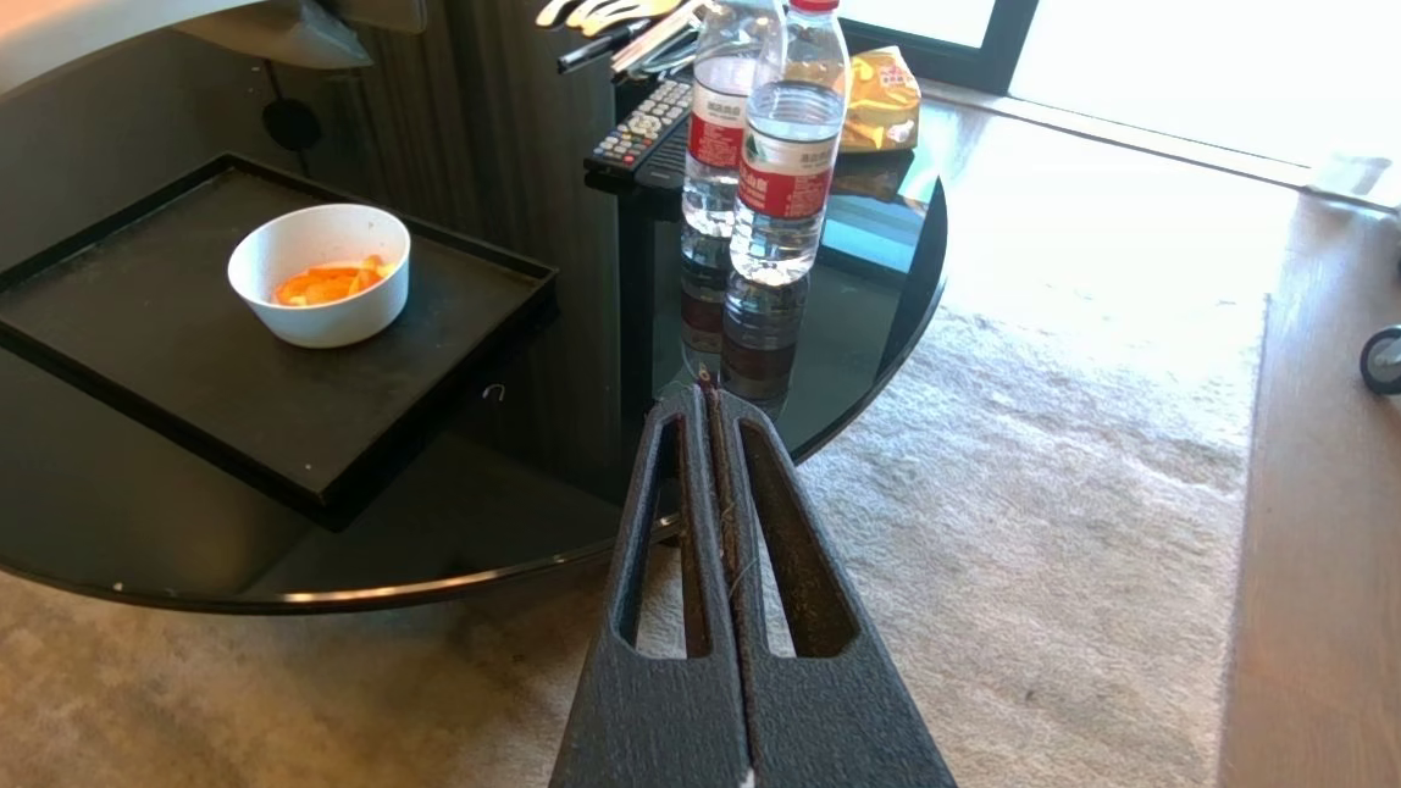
Operator: Pushing the bowl located at (334, 233) leftward: does that bring it nearer the image centre?
Robot: No.
Operator: Suppose the picture is rotated 270 degrees clockwise. Is the tray located at (118, 309) then in the top or bottom half?
Robot: Bottom.
